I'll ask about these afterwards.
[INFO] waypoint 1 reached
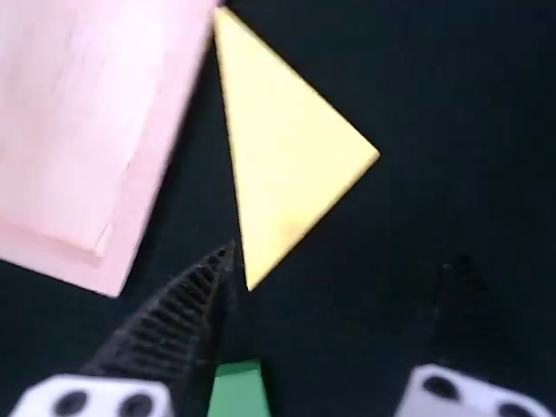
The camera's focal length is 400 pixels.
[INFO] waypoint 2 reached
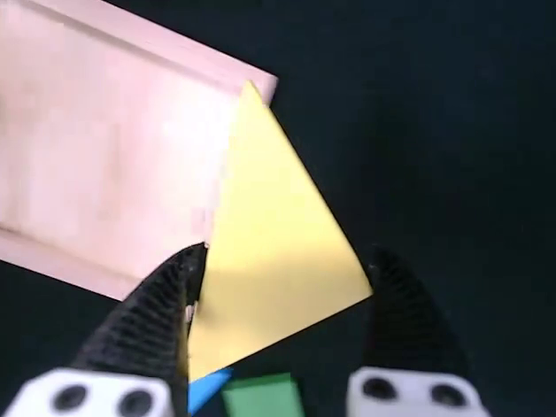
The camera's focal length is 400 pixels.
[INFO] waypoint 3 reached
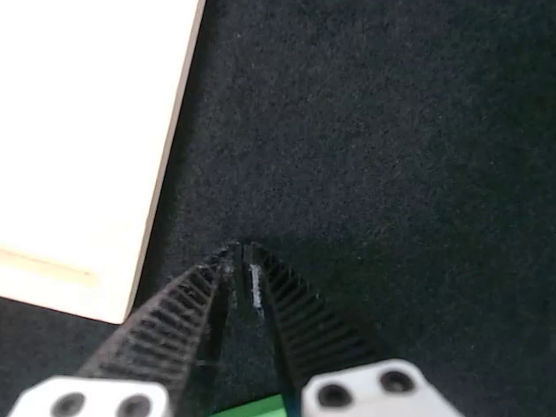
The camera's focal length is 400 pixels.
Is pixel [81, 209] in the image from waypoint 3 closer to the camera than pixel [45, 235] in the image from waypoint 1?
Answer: yep
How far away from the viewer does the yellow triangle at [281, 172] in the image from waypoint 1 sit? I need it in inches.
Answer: 5.6 inches
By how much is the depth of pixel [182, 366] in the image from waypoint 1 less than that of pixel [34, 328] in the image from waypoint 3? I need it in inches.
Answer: 1.7 inches
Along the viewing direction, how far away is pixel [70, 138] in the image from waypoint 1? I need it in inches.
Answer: 5.3 inches
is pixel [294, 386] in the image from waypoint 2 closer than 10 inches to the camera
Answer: yep
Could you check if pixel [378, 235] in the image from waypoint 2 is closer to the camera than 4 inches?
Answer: nope
